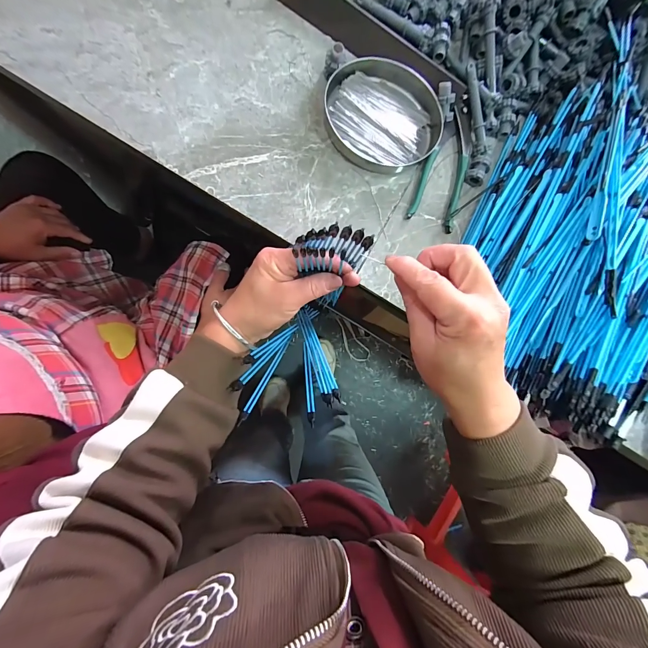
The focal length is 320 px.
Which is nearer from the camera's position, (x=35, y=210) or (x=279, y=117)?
(x=279, y=117)

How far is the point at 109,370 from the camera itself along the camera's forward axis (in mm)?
460

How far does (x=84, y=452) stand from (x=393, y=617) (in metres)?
0.237

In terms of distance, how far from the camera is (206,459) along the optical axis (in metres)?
0.282

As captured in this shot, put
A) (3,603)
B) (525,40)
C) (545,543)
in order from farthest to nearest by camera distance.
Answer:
(525,40)
(545,543)
(3,603)

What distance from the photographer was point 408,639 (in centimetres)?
17.0

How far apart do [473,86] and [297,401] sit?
1.014 meters

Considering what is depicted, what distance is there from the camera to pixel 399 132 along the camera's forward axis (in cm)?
38.9

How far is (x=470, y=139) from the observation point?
393 mm

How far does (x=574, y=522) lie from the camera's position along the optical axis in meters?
0.221

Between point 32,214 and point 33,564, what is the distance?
1.770ft

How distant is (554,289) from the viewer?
35.8cm

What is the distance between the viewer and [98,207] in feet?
2.351

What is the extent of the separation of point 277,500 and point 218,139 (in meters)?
0.401

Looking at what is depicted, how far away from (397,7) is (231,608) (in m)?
0.573

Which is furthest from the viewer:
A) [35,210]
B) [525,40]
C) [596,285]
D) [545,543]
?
[35,210]

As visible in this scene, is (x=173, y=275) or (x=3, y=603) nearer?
(x=3, y=603)

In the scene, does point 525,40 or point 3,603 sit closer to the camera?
point 3,603

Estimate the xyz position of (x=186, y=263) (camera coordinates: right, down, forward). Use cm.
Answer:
(-23.4, -10.3, 55.0)

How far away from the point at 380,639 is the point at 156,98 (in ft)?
1.637

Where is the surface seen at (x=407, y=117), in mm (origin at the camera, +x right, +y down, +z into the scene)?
(100, -248, 388)

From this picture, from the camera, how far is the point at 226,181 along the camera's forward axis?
368 mm

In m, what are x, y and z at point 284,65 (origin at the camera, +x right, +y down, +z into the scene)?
(-0.045, -0.299, 0.375)
